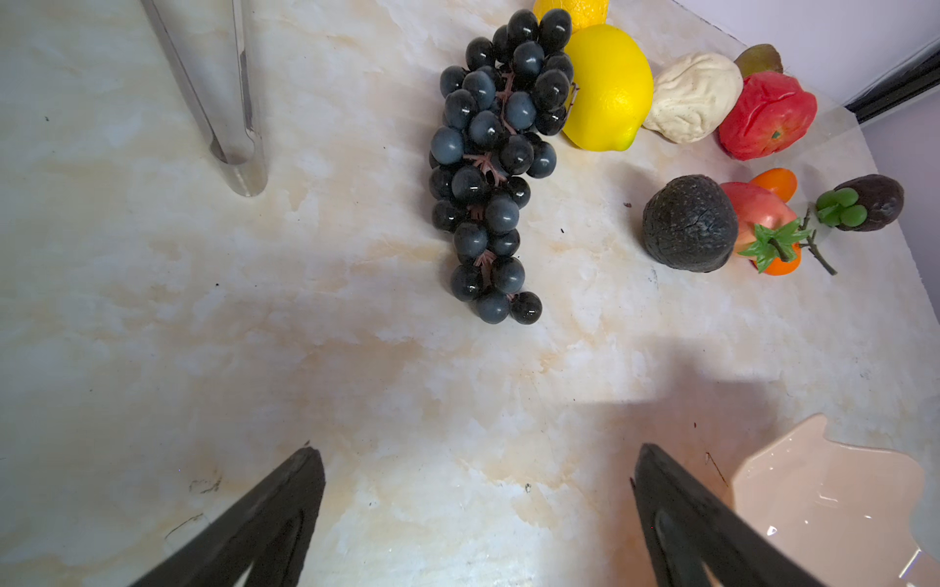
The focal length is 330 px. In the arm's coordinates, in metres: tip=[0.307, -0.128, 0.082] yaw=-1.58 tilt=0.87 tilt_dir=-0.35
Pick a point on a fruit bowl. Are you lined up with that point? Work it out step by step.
Fruit bowl: at (824, 498)
Spot straight below the gripper: (416, 443)
Gap right in the image ≈ 0.265 m
Gap up in the image ≈ -0.041 m
Image right, in the arm's axes = (cos(yaw), sin(yaw)) = (cos(-1.58), sin(-1.58)) = (-0.009, -1.000)
Image up, in the arm's axes = (-sin(yaw), cos(yaw)) = (1.000, -0.009)
Move = gap right × image right + gap up × image up = 0.265 × (-0.009, -1.000) + (-0.041) × (1.000, -0.009) = (-0.043, -0.265) m
Goal = tip + move = (0.307, -0.128) + (-0.043, -0.265) = (0.264, -0.393) m
Distance to move = √((-0.043)² + (-0.265)²) = 0.268 m
Lined up (within 0.02 m)? 0.268 ≥ 0.02, so no
